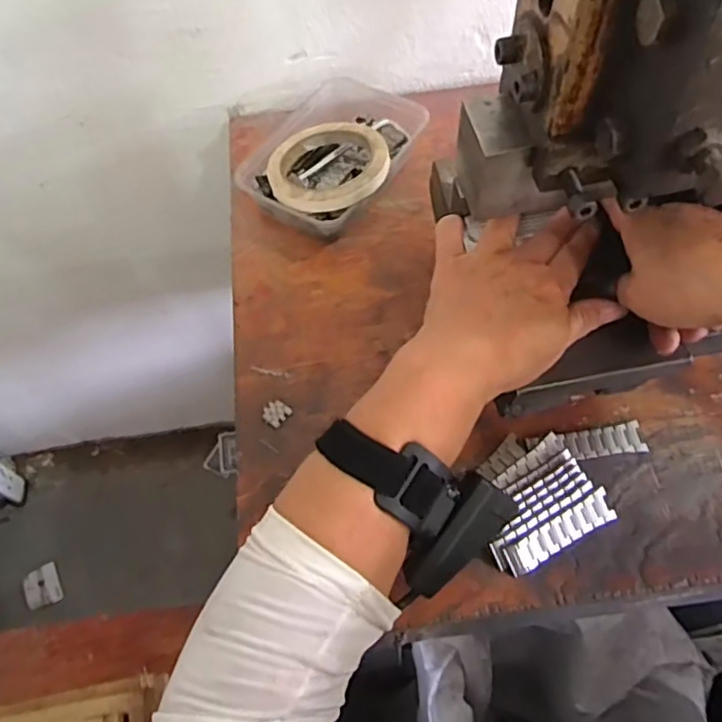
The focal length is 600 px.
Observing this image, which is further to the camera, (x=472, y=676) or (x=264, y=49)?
(x=472, y=676)

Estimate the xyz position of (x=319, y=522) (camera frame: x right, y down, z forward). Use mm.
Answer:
(-19, 75, 280)

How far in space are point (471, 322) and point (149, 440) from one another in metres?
1.04

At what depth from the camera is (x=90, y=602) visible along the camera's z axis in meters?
1.09

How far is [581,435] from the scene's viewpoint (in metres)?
0.42

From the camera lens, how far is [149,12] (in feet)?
1.77

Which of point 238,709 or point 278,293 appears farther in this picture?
point 278,293

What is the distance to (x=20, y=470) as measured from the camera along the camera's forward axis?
3.886 ft

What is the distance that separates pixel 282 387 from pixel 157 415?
766mm

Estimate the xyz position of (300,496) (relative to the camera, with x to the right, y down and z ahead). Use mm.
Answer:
(-30, 66, 295)

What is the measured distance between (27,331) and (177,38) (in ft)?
1.90

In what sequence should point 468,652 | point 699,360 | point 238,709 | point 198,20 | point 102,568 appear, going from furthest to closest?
point 102,568
point 468,652
point 198,20
point 699,360
point 238,709

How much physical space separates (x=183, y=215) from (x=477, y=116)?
50.5cm

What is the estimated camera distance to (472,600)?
1.236ft

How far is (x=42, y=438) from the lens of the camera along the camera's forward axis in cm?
113.3

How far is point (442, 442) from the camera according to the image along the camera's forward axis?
0.30 meters

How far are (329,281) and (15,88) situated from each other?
368 millimetres

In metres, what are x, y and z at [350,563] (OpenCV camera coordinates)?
(-0.005, 0.093, 0.276)

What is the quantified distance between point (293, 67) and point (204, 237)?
25.4 centimetres

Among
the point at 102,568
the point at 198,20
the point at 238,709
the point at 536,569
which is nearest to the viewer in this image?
the point at 238,709

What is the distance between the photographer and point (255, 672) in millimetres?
256

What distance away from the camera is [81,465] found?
1201 mm

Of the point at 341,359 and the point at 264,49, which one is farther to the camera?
the point at 264,49
